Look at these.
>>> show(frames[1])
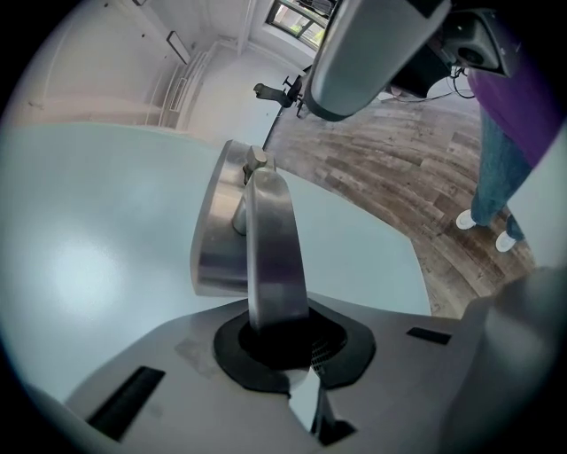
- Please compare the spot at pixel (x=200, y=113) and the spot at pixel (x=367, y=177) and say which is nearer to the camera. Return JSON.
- {"result": "spot at pixel (x=367, y=177)"}
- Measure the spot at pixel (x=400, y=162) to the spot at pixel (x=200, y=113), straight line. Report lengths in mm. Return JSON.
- {"result_mm": 4573}
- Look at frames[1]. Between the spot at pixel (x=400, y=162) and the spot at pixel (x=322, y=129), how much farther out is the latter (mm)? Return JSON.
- {"result_mm": 900}
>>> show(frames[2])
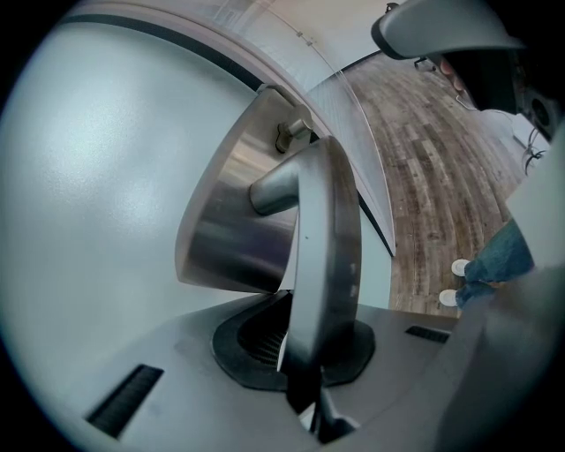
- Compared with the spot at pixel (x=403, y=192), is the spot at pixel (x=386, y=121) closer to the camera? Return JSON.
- {"result": false}
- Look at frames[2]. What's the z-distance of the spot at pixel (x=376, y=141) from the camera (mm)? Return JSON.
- {"result_mm": 1005}
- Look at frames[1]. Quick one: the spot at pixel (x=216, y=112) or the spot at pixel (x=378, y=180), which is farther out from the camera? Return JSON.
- {"result": "spot at pixel (x=216, y=112)"}
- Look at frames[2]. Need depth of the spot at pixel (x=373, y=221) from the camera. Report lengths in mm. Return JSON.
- {"result_mm": 368}
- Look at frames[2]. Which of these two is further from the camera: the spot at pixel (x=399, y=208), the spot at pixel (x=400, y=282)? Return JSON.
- {"result": "spot at pixel (x=399, y=208)"}
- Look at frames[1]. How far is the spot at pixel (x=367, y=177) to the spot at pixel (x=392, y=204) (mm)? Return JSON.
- {"result_mm": 348}
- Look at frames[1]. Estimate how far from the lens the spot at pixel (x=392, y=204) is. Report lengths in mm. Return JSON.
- {"result_mm": 828}
